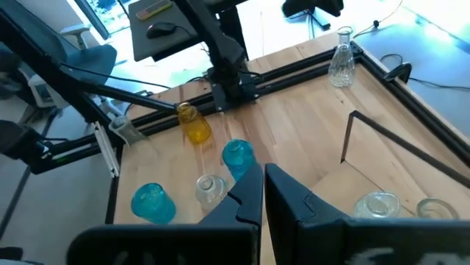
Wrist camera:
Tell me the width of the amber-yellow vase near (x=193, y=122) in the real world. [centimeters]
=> 5.9
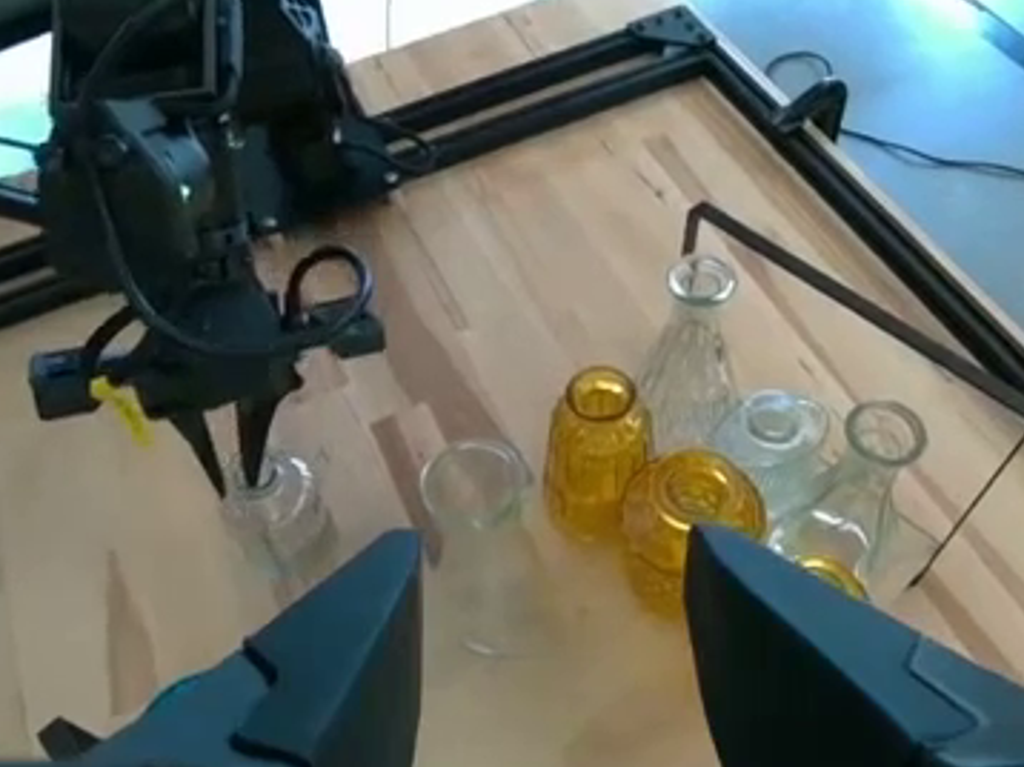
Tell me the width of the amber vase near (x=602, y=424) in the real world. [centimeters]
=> 5.3
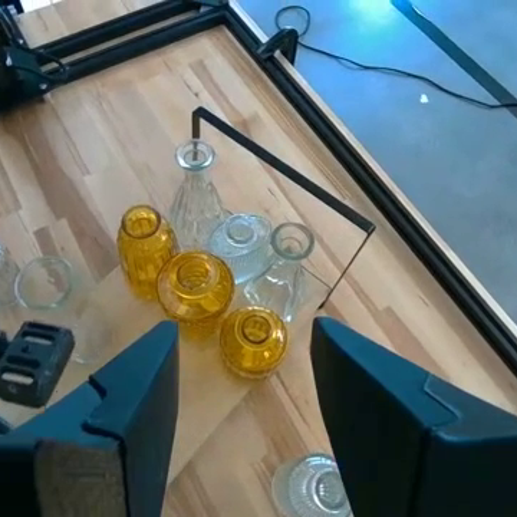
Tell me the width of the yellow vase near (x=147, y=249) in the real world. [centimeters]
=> 5.1
